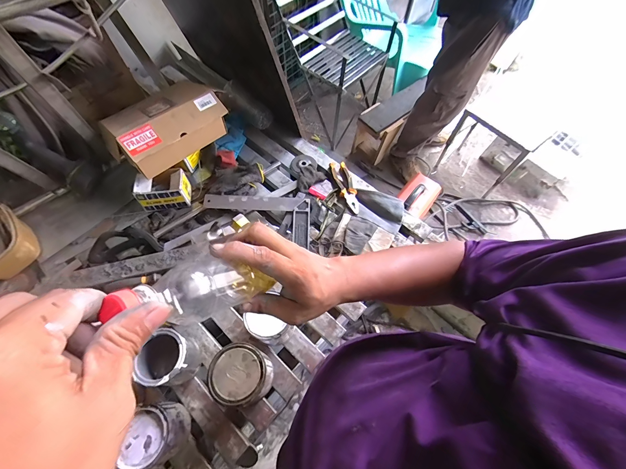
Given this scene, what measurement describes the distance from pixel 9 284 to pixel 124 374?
880mm

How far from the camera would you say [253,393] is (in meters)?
0.50

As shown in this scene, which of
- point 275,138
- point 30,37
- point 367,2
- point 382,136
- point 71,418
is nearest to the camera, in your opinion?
point 71,418

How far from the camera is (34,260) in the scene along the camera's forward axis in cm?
72.2

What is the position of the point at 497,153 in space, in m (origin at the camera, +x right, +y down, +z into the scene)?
(1.020, -0.447, 1.562)

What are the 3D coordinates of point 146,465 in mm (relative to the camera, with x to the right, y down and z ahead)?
(-278, 387, 472)

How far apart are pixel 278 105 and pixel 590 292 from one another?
0.83 m

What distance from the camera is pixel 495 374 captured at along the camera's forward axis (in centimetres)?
23.5

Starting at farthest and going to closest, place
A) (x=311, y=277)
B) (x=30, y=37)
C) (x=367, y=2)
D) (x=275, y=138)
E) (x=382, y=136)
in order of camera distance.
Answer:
1. (x=367, y=2)
2. (x=382, y=136)
3. (x=275, y=138)
4. (x=30, y=37)
5. (x=311, y=277)

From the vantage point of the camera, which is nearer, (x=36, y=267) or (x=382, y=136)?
(x=36, y=267)

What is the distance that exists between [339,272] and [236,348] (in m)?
0.29

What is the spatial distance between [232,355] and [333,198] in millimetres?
503

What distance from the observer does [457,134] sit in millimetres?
1537

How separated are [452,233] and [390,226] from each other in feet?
2.54

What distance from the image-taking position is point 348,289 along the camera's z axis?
1.176 ft

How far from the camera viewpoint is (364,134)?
5.293 feet

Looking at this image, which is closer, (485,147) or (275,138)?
(275,138)

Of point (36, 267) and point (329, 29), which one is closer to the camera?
point (36, 267)

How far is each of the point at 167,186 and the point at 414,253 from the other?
694 millimetres

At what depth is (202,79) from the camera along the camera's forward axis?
3.630 feet

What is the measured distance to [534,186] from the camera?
4.611ft

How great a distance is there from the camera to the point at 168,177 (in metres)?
0.80

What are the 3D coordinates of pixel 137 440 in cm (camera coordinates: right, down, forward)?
(-30.5, 35.8, 49.0)
